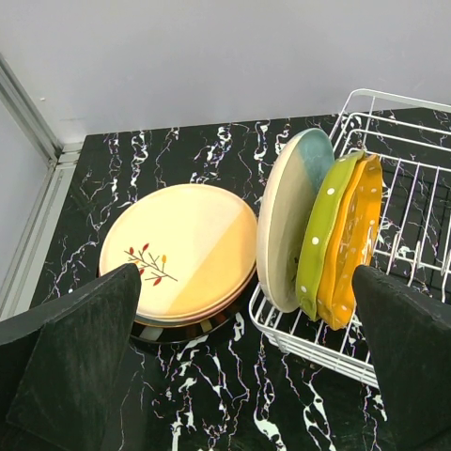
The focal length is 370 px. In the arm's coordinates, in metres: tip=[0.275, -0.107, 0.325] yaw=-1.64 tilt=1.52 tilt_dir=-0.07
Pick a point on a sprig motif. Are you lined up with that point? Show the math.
Sprig motif: pixel (156, 266)
Where the gripper would land if lowered straight down: (269, 421)
Gap right in the picture ≈ -0.136 m
Gap up in the picture ≈ 0.166 m
Picture right, in the arm's axes = (cos(yaw), sin(yaw)) = (cos(-1.64), sin(-1.64)) = (-0.069, -0.998)
Picture up, in the arm's axes = (-sin(yaw), cos(yaw)) = (0.998, -0.069)
Move = gap right · picture right + gap up · picture up = -0.136 · (-0.069, -0.998) + 0.166 · (0.998, -0.069) = (0.175, 0.124) m
Target = tip + move = (0.275, -0.107) + (0.175, 0.124) = (0.450, 0.017) m
Distance to move = √(0.175² + 0.124²) = 0.214 m
Lined up (within 0.02 m)? 0.214 ≥ 0.02, so no
